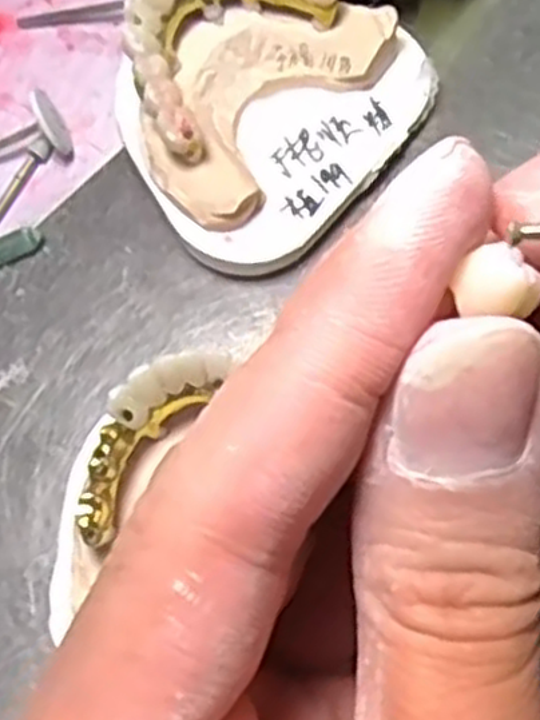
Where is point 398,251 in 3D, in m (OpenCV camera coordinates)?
(0.012, -0.010, 0.084)

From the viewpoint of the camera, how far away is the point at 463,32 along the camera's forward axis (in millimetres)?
256

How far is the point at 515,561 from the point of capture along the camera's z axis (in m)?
0.091

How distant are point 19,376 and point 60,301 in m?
0.022

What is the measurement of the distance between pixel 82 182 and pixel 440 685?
19.4 centimetres

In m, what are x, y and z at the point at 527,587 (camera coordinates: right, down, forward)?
(0.027, 0.023, 0.090)

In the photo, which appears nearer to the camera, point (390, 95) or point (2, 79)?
point (390, 95)

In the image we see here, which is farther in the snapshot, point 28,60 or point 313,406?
point 28,60

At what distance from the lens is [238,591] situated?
8.6 centimetres

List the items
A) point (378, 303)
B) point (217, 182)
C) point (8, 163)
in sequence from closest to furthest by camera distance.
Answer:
point (378, 303), point (217, 182), point (8, 163)

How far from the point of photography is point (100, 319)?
23.6 cm

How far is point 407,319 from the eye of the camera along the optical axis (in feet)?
0.278

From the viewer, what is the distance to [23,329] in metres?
0.238

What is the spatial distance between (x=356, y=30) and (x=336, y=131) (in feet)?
0.082

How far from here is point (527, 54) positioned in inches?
9.86

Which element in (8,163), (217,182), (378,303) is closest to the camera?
(378,303)

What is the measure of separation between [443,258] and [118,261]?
16.6 centimetres

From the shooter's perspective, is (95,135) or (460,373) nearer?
(460,373)

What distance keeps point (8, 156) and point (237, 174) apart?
0.069 meters

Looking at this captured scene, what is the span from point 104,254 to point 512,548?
6.77 inches

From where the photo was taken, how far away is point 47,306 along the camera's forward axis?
9.43 inches

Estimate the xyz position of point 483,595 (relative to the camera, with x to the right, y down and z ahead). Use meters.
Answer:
(0.022, 0.024, 0.089)

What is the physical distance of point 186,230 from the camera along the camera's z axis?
227 mm
